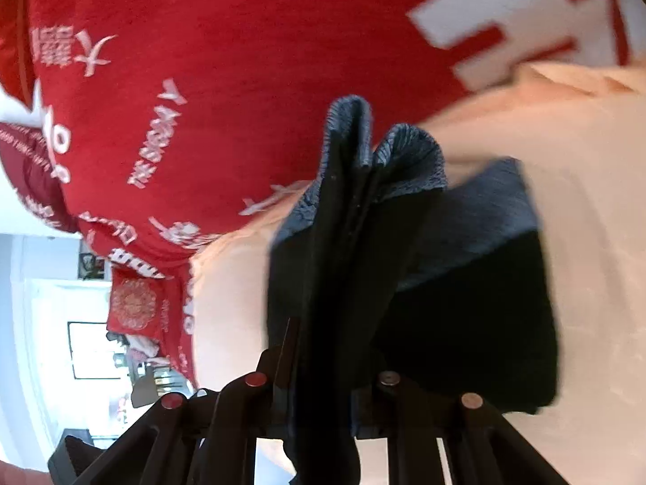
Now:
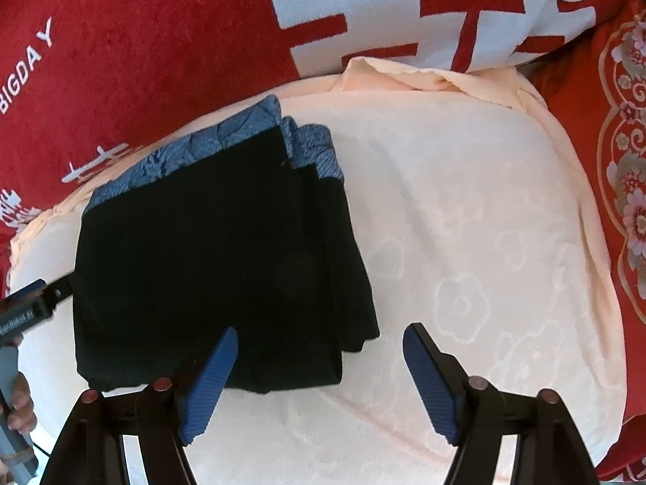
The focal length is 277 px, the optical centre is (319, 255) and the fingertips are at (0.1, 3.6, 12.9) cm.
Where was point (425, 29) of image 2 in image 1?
[575, 19]
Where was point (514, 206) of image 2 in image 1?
out of view
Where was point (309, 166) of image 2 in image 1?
[498, 217]
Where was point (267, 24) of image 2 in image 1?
[417, 44]
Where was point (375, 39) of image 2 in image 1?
[533, 40]
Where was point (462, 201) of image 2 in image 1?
out of view
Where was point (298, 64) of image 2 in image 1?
[463, 81]
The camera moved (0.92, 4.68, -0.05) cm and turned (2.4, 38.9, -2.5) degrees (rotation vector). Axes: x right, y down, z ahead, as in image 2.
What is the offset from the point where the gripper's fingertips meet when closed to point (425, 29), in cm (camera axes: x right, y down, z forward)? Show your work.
Same point in image 1: (575, 19)
Lens distortion: too large to triangulate
Depth ≈ 16.7 cm
Right of the camera ≈ 9.2 cm
Down from the camera ≈ -19.7 cm
From the fingertips = (right, down, depth) - fingertips = (9.2, -19.7, 16.7) - (0.1, 3.6, 12.9) = (9.1, -23.3, 3.8) cm
Would the fingertips close on that exact spot? no
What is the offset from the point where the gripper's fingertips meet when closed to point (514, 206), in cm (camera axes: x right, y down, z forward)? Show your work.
Same point in image 1: out of view, so can't triangulate
Depth ≈ 18.5 cm
Right of the camera ≈ 16.2 cm
Down from the camera ≈ -4.0 cm
From the fingertips = (right, down, depth) - fingertips = (16.2, -4.0, 18.5) - (0.1, 3.6, 12.9) = (16.1, -7.6, 5.6) cm
Would the fingertips close on that exact spot? no
